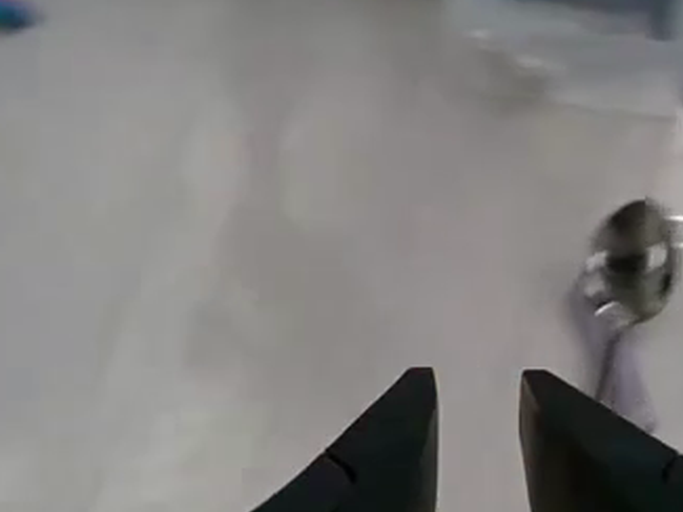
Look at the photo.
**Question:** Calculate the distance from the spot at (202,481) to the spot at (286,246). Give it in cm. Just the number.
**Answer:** 13.8

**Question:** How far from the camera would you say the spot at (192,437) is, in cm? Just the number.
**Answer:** 27.6

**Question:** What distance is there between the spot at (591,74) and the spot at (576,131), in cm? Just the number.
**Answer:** 4.4

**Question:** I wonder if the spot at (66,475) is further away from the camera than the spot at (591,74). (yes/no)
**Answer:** no

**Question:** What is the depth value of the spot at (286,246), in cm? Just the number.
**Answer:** 36.3

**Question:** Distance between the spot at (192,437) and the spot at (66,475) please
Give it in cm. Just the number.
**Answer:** 4.6

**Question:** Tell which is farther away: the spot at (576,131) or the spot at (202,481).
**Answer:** spot at (576,131)

